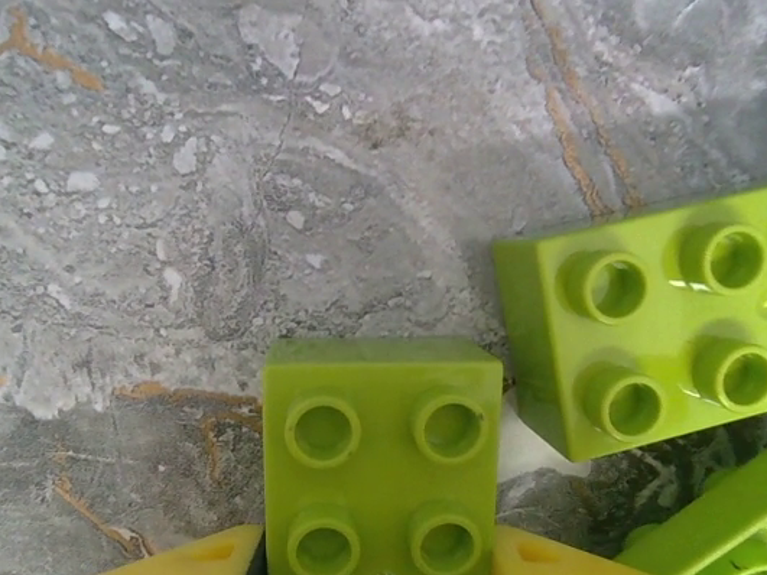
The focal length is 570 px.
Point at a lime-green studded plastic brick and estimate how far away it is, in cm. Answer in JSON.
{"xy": [382, 426], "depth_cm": 7.5}
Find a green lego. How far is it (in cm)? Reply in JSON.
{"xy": [744, 545], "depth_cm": 8.9}
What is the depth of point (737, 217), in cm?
7.5
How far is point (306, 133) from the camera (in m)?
0.09
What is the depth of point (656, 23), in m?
0.09
